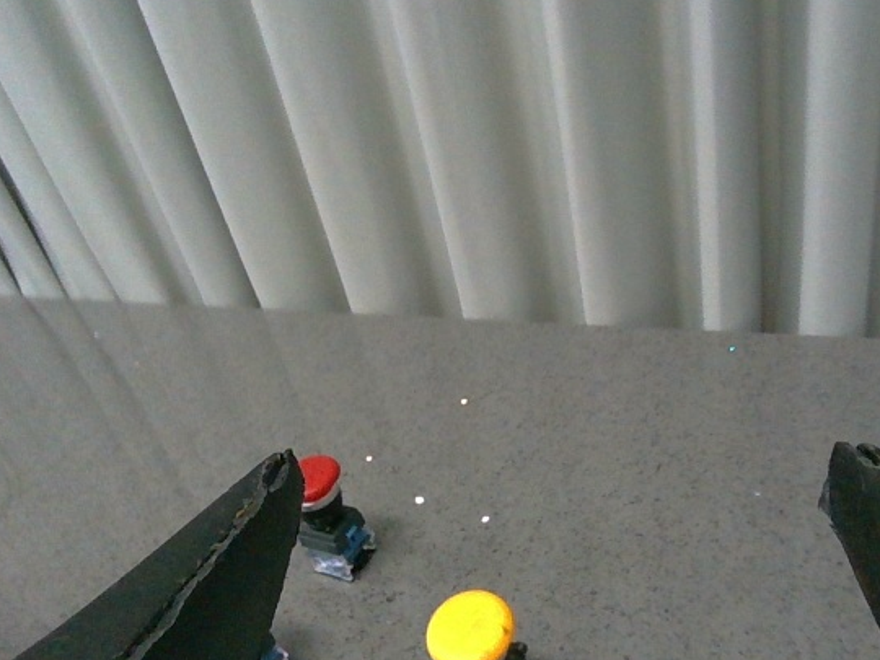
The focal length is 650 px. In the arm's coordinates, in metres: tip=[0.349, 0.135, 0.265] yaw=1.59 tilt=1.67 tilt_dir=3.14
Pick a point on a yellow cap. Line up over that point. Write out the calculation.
Yellow cap: pixel (470, 628)
Where the gripper would land: below the picture
Gap right in the picture ≈ -0.054 m
Gap up in the picture ≈ 0.118 m
Picture right, in the arm's axes = (cos(yaw), sin(yaw)) = (cos(1.59), sin(1.59)) = (-0.019, 1.000)
Picture up, in the arm's axes = (-sin(yaw), cos(yaw)) = (-1.000, -0.019)
Move = gap right * picture right + gap up * picture up = -0.054 * (-0.019, 1.000) + 0.118 * (-1.000, -0.019) = (-0.117, -0.056) m
Target = tip + move = (0.349, 0.135) + (-0.117, -0.056) = (0.232, 0.079) m
Length of the move = sqrt((-0.117)^2 + (-0.056)^2) = 0.130 m
Lined up to begin with (within 0.02 m)? 0.130 >= 0.02, so no
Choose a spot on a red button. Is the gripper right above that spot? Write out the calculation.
Red button: pixel (321, 470)
Where the gripper would land: below the picture
Gap right in the picture ≈ -0.149 m
Gap up in the picture ≈ 0.243 m
Picture right, in the arm's axes = (cos(yaw), sin(yaw)) = (cos(1.59), sin(1.59)) = (-0.019, 1.000)
Picture up, in the arm's axes = (-sin(yaw), cos(yaw)) = (-1.000, -0.019)
Move = gap right * picture right + gap up * picture up = -0.149 * (-0.019, 1.000) + 0.243 * (-1.000, -0.019) = (-0.240, -0.154) m
Target = tip + move = (0.349, 0.135) + (-0.240, -0.154) = (0.109, -0.019) m
Length of the move = sqrt((-0.240)^2 + (-0.154)^2) = 0.285 m
Lined up (within 0.02 m)? 0.285 >= 0.02, so no
